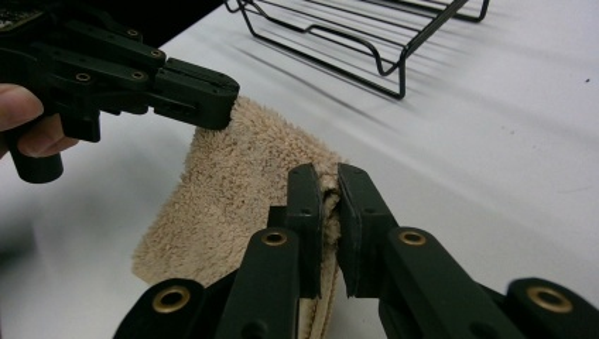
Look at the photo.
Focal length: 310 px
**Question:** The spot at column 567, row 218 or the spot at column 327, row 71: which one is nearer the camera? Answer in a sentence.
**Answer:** That's the spot at column 567, row 218.

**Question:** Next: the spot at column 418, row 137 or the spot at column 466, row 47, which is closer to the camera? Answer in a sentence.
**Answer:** The spot at column 418, row 137 is the nearer one.

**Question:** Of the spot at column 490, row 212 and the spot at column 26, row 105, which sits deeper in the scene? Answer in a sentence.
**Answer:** The spot at column 490, row 212 is further.

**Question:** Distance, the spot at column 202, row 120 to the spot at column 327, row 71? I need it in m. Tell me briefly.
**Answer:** Somewhere around 0.150 m.

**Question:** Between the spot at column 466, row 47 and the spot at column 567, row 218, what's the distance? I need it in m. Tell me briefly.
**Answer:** About 0.151 m.

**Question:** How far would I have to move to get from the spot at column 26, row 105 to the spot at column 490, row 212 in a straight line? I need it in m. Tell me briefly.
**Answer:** Best guess: 0.233 m.

